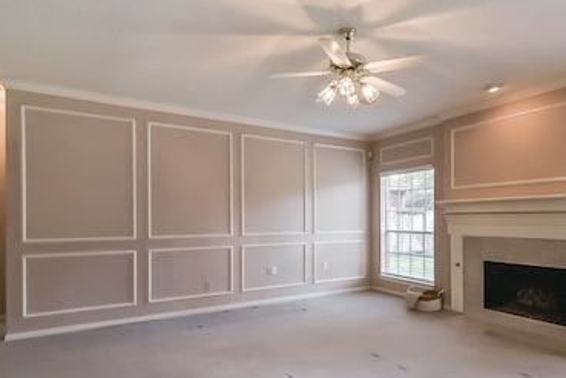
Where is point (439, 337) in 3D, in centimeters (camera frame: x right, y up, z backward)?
(163, -154, -368)

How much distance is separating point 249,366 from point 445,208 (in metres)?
3.19

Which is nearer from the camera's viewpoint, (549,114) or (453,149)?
(549,114)

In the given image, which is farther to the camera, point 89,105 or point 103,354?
point 89,105

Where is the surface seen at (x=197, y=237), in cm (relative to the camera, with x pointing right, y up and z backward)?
(-108, -65, -513)

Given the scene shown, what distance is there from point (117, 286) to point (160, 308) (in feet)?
1.84

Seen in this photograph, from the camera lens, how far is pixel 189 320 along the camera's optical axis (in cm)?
472

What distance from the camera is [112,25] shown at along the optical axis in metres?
2.99

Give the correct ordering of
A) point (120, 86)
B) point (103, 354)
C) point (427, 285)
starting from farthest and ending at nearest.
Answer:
point (427, 285) → point (120, 86) → point (103, 354)

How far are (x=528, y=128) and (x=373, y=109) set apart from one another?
5.99 ft

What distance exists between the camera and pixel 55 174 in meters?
4.49

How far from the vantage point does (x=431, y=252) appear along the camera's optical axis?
530 cm

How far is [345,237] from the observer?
243 inches

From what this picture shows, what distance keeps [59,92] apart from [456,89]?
432 cm

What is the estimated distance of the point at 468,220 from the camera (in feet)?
14.9

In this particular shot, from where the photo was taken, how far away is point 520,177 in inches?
157

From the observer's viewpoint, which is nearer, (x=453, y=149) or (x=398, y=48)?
(x=398, y=48)

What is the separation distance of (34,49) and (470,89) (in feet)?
13.5

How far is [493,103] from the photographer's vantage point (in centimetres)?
432

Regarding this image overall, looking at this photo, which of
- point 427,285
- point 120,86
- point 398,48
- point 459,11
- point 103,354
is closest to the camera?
point 459,11

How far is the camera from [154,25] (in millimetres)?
2943

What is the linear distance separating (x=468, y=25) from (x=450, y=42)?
0.90ft

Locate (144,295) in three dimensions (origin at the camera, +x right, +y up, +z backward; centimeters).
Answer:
(-163, -131, -480)
